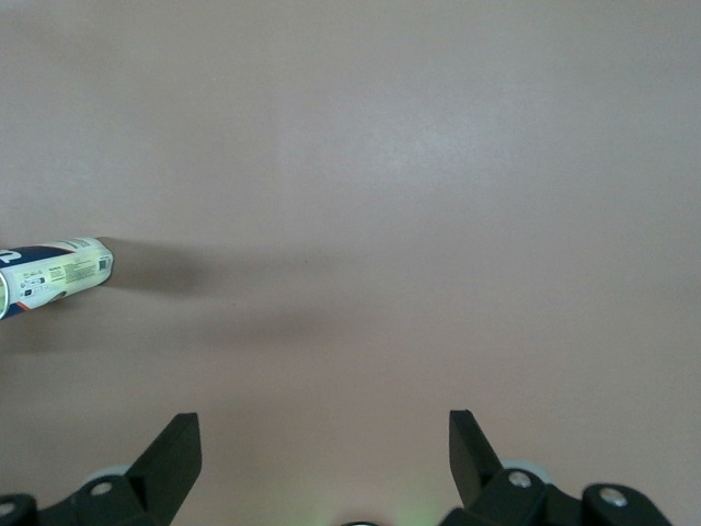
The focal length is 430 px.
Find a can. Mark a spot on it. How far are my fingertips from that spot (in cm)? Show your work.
Where the fingertips would meet: at (325, 419), depth ≈ 16.4 cm
Can: at (54, 277), depth ≈ 50.0 cm
Forward = object depth − fingertip depth = 50.0 − 16.4 = 33.6 cm
Right of the fingertips ≈ -34.5 cm
Down from the fingertips ≈ -4.4 cm
Distance = √(forward² + right² + down²) = √(33.6² + (-34.5)² + (-4.4)²) = 48.4 cm
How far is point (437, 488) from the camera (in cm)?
69.9
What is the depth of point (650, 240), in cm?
63.3
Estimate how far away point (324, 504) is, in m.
0.703
